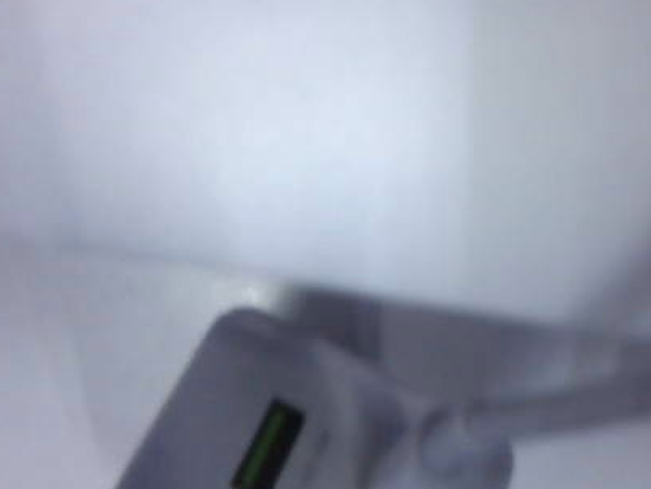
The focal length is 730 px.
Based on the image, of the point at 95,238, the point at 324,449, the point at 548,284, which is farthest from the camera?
the point at 95,238

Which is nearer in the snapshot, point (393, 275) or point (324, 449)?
point (324, 449)

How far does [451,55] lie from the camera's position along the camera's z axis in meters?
0.112

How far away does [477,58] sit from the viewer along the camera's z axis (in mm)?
111

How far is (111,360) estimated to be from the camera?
155 mm

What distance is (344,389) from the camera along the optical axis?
105 mm

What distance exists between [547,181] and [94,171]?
79 millimetres

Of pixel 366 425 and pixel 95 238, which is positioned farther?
pixel 95 238

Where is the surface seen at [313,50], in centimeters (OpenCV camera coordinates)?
(-0.2, -3.0, 11.7)

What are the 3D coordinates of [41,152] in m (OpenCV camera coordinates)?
(-0.051, -0.016, 0.138)

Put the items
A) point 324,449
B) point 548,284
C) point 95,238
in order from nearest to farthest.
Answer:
point 324,449, point 548,284, point 95,238

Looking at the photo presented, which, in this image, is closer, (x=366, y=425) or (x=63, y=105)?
(x=366, y=425)

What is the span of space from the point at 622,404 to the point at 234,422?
72 millimetres

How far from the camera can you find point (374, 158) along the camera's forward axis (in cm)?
12.2

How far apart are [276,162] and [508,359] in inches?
2.13

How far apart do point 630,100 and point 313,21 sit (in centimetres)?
4.9

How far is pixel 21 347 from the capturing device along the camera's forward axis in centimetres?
15.9

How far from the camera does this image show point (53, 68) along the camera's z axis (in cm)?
13.0

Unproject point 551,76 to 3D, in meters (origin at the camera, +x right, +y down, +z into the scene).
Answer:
(0.034, -0.025, 0.110)

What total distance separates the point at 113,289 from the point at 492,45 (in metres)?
0.085

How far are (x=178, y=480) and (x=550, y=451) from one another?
0.076 m

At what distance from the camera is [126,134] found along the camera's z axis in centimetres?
13.2

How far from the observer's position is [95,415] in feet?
0.533
